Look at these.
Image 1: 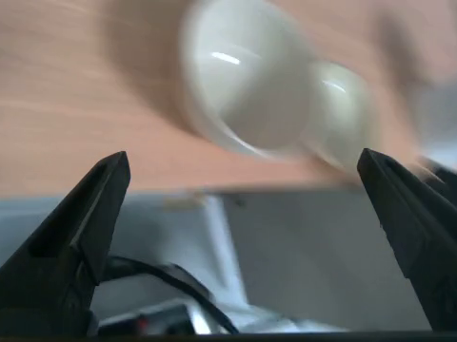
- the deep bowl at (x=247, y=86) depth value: 304 millimetres
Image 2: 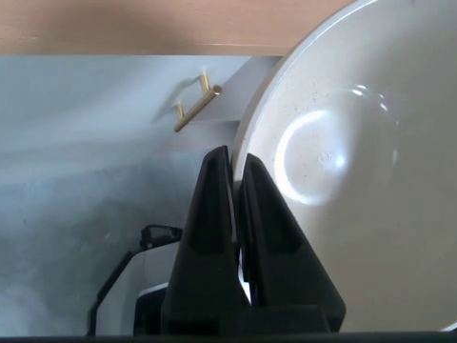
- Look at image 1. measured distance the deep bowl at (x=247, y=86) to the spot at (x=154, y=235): 811 millimetres
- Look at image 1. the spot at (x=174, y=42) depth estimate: 282 millimetres
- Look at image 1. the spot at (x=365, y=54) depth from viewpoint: 501 millimetres
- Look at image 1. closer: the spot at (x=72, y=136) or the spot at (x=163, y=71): The spot at (x=72, y=136)
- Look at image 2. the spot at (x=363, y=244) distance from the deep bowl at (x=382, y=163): 46 millimetres
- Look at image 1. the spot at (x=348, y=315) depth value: 723 millimetres
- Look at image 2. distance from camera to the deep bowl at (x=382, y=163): 175 millimetres
